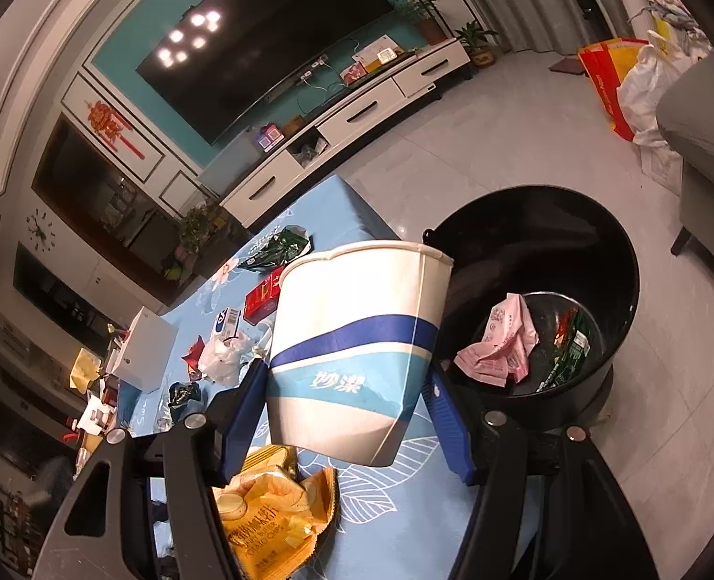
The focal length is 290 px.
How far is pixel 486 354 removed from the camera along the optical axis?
1.051ft

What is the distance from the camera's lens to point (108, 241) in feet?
7.253

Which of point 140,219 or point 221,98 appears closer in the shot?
point 221,98

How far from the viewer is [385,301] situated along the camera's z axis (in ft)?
0.357

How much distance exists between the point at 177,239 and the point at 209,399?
3893 millimetres

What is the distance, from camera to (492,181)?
36.59 inches

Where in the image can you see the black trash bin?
(624,273)

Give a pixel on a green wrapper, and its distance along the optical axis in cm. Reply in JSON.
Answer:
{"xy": [569, 354], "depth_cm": 27.0}

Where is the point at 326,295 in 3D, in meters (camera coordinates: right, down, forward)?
(-0.012, 0.002, 0.120)

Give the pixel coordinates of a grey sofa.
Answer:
(701, 158)

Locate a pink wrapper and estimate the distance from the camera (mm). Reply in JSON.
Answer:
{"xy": [500, 345], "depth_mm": 315}

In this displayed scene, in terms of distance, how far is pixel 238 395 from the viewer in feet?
0.303

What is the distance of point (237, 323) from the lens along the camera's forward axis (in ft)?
1.549

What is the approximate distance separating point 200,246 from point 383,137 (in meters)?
1.562

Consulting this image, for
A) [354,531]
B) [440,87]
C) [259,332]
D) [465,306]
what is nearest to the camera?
[354,531]

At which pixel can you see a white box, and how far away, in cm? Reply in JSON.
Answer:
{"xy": [146, 349], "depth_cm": 57.0}

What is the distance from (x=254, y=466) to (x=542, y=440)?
0.884 feet

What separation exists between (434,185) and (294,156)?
3.521 feet

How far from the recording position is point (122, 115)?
1.395m

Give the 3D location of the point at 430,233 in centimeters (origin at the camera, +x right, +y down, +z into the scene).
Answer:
(7.7, -5.9, 29.8)

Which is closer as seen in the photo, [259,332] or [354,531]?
[354,531]

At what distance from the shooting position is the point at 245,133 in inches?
65.59
